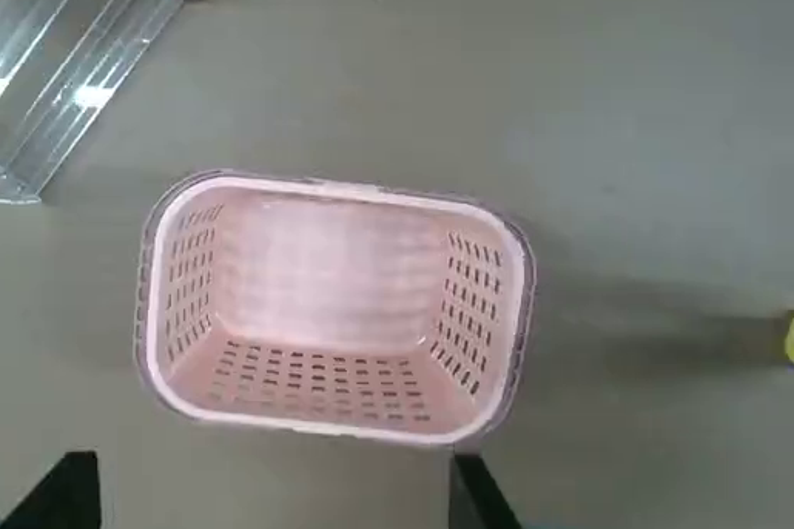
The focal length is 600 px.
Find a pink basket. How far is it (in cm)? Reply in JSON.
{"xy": [329, 307], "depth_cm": 63.0}
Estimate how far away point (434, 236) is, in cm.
61.3
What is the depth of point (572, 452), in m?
0.66
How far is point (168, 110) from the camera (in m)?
0.60
